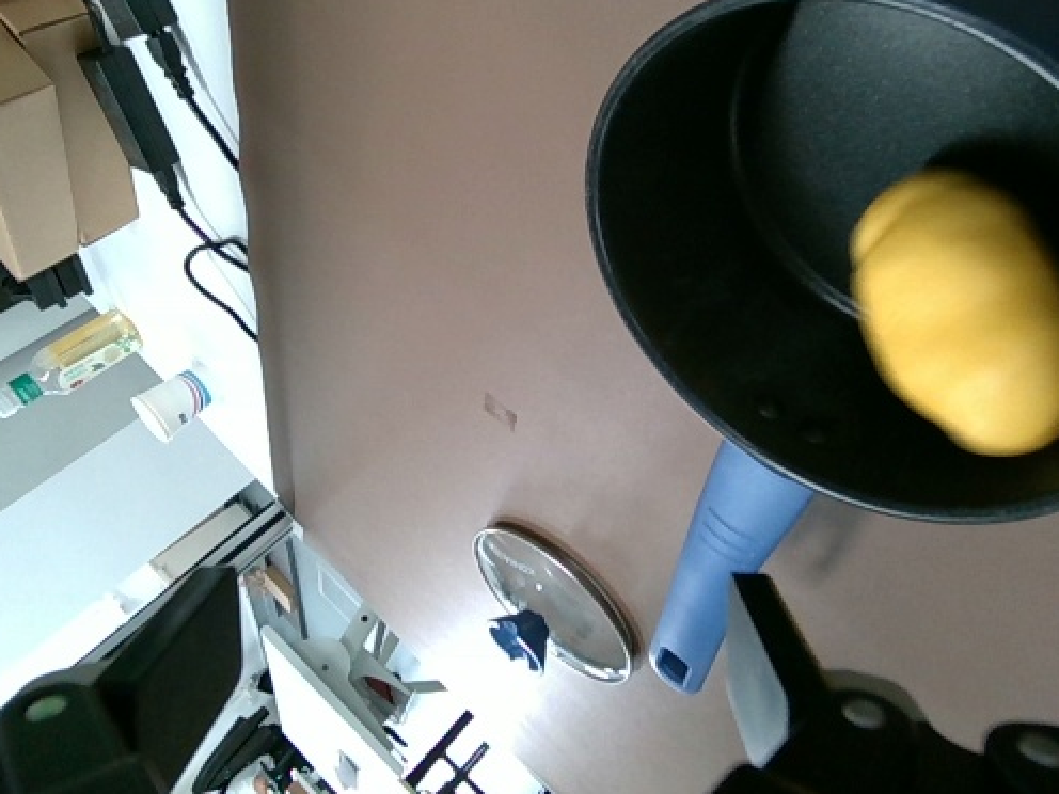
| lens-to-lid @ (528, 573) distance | 69.5 cm. |
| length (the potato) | 9.1 cm. |
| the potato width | 5.9 cm. |
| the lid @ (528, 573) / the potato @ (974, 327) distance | 52.8 cm. |
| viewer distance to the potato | 23.9 cm. |
